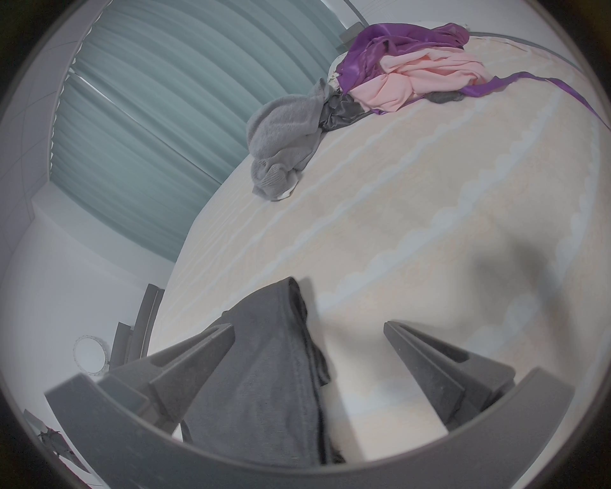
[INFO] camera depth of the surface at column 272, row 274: 7 inches.
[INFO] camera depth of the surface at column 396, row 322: 3 inches.
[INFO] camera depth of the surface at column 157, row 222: 62 inches.
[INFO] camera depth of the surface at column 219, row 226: 19 inches.
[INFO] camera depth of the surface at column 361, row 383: 3 inches.
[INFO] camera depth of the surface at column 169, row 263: 81 inches.
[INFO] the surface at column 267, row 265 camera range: 8 inches.
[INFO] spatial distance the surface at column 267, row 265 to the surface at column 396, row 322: 6 inches.
